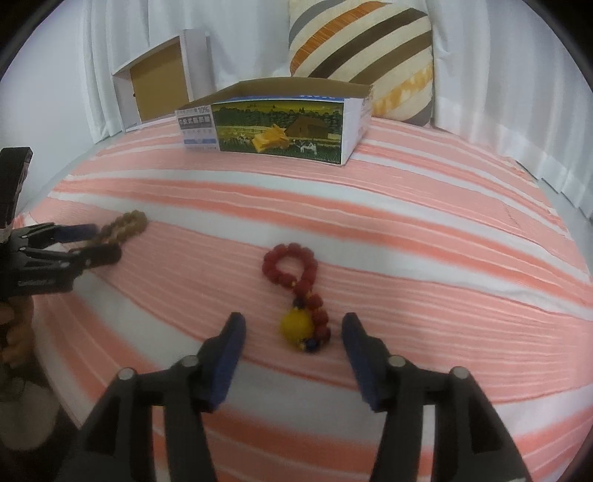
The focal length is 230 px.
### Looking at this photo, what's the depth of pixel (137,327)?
12.1 cm.

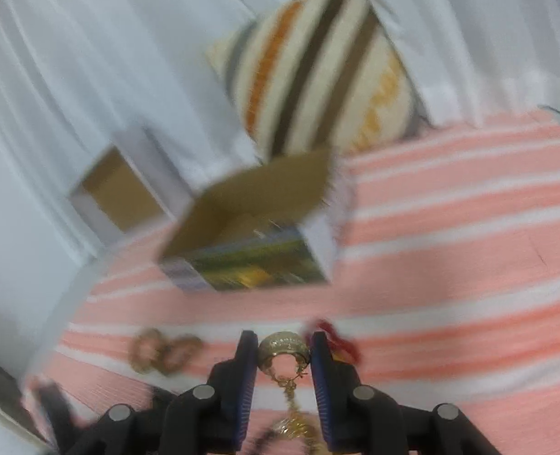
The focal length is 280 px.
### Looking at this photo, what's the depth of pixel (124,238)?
100.0 cm.

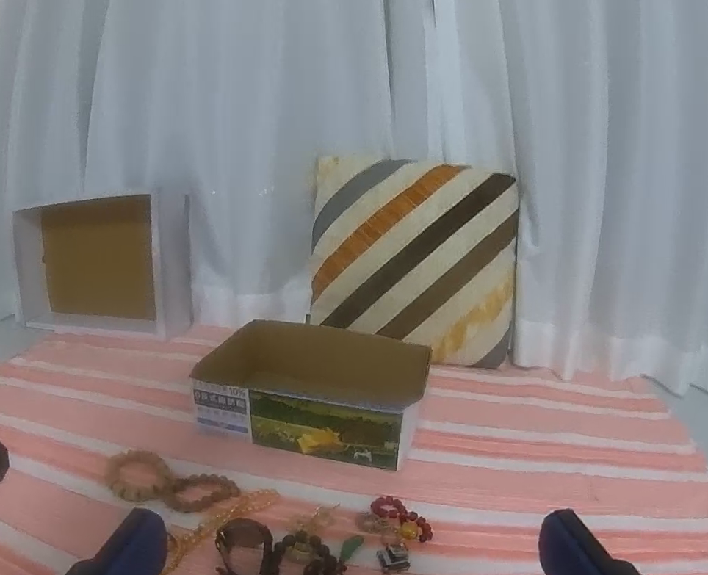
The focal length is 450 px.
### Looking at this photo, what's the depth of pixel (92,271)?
96.0 cm.

